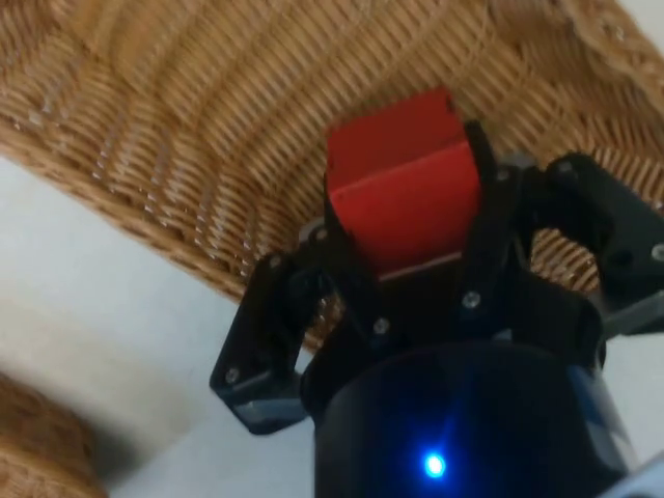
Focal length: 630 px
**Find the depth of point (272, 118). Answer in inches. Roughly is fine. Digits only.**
11

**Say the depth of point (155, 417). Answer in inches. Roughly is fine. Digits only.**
17

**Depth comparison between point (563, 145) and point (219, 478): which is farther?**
point (219, 478)

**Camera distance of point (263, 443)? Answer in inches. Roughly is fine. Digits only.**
18

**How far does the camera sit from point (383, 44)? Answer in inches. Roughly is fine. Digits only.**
11

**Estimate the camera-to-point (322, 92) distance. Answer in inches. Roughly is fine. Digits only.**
11

